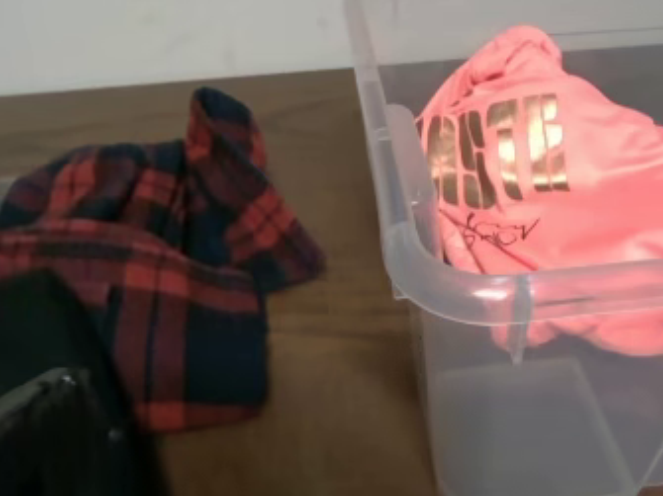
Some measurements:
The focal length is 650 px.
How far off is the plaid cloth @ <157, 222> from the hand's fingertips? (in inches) Roughly 10.5 in
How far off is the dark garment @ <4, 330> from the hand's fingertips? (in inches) Roughly 8.6 in
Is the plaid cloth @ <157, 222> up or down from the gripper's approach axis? Down
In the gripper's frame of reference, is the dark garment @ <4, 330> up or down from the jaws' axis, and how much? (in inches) Down by 3.7 in
